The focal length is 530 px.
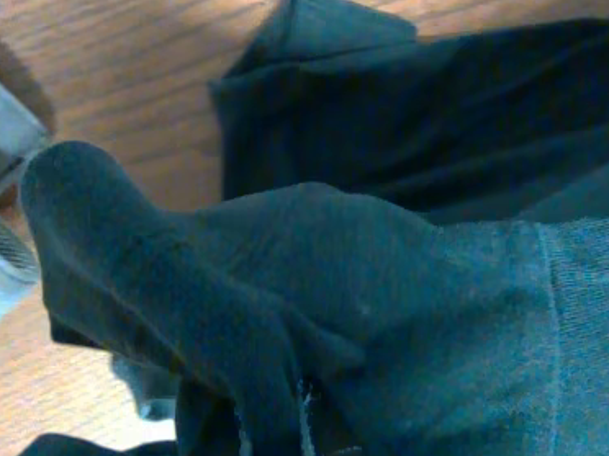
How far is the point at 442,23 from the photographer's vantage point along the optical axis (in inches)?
10.36

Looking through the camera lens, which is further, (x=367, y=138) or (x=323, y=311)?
(x=367, y=138)

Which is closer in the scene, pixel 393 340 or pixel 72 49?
pixel 393 340

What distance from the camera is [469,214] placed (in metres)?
0.244

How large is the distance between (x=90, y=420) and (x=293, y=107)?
0.560 ft

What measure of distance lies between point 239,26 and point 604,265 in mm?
184

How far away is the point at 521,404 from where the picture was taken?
13.6 centimetres

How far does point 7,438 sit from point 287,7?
0.237 metres

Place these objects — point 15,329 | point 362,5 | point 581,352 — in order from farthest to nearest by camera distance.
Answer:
1. point 362,5
2. point 15,329
3. point 581,352

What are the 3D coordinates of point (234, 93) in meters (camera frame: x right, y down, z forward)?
(-0.033, -0.063, 0.247)

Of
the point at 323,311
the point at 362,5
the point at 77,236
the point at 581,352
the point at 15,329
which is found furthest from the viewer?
the point at 362,5

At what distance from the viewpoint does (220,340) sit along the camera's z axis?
0.086 meters

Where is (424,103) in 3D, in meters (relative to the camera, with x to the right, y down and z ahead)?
(0.057, -0.060, 0.256)

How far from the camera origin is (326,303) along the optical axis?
12.1 centimetres

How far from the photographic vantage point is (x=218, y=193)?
246 millimetres

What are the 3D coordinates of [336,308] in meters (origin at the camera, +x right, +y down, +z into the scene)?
(0.007, 0.018, 0.121)

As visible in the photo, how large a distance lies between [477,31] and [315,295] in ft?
0.656

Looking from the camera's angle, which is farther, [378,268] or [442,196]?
[442,196]

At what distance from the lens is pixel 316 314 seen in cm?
11.9

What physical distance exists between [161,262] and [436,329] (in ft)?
0.235

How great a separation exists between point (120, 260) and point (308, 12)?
0.200m

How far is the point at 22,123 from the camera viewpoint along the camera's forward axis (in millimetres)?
214

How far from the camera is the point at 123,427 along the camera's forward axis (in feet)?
0.776
